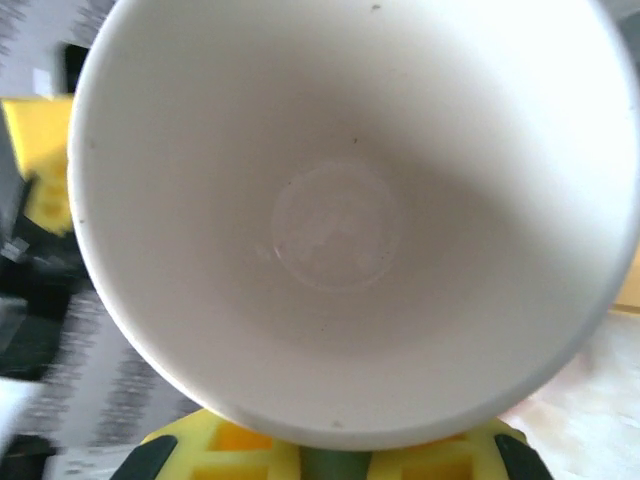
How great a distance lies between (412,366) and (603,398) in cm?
37.5

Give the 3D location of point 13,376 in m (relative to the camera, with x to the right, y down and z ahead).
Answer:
(-0.238, 0.103, 0.302)

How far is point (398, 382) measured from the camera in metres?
0.06

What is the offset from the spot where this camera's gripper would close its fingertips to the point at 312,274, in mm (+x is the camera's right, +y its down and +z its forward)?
(-4, -24, 54)

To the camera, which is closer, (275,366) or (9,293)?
(275,366)

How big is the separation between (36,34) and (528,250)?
0.70 m

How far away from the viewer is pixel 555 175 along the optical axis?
0.07m

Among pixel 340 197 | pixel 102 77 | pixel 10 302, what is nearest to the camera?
pixel 102 77

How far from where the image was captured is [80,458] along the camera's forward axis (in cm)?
46.1

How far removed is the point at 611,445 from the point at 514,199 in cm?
36.5

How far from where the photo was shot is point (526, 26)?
64mm

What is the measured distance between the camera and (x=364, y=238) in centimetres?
15.0

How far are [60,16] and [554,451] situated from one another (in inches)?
31.23

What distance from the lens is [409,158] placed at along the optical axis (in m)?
0.12

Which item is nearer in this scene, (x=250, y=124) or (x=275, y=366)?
(x=275, y=366)

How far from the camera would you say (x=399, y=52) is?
9.2cm

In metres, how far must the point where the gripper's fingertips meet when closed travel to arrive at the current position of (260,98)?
0.07

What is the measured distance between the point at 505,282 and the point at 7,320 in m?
0.33

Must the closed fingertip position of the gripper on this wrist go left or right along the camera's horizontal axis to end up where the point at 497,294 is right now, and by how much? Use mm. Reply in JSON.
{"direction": "right", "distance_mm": 33}

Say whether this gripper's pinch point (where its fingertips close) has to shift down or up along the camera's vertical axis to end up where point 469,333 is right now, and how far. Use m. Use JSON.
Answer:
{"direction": "up", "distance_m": 0.020}

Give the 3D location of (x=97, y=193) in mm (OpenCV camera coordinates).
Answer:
(-35, -8, 62)

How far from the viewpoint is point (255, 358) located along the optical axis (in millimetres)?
65

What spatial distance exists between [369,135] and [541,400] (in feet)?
1.21

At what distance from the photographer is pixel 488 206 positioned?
8.8cm

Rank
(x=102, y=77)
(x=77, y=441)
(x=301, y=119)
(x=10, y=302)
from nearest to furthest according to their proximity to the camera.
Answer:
(x=102, y=77), (x=301, y=119), (x=10, y=302), (x=77, y=441)

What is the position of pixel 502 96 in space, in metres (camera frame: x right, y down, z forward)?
(0.035, -0.029, 0.076)

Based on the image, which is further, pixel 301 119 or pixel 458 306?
pixel 301 119
